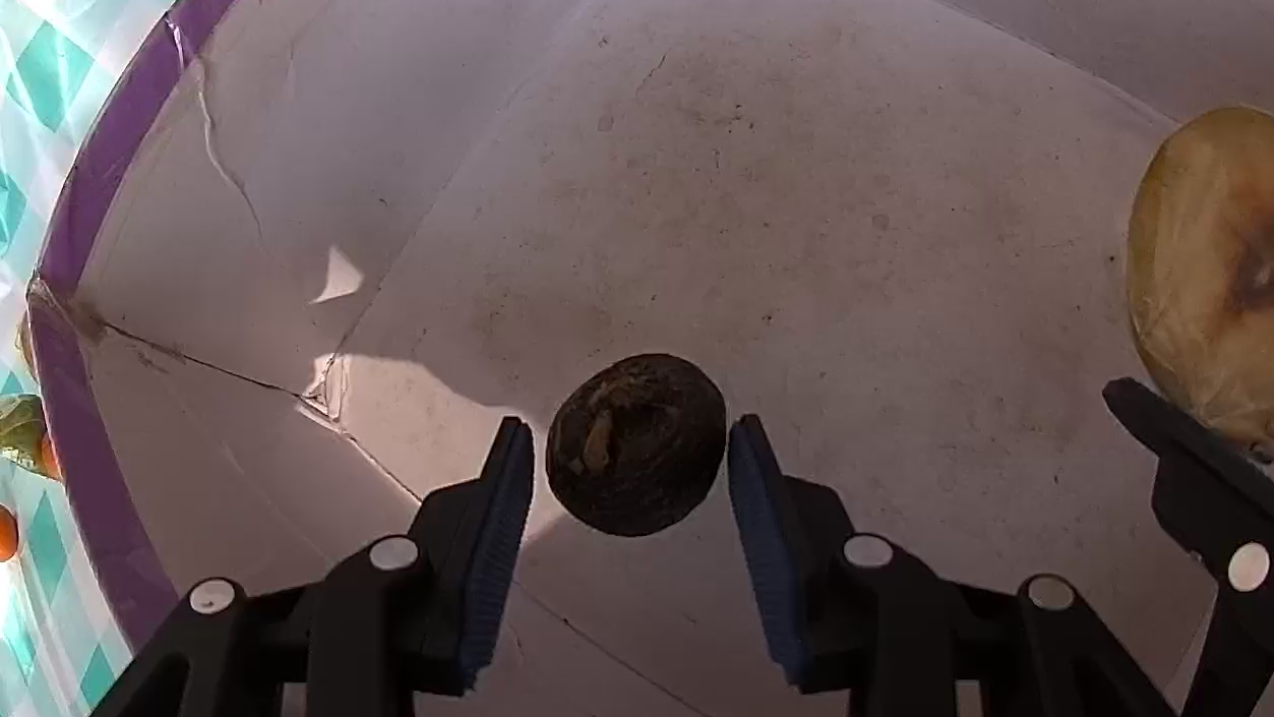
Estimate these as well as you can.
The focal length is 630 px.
1. Let's figure out how wide the dark wrinkled fruit at (637, 440) is.
[A] 0.039 m [B] 0.081 m
A
2. How far away from the viewer does the dark wrinkled fruit at (637, 440) sit?
[A] 0.117 m [B] 0.054 m
A
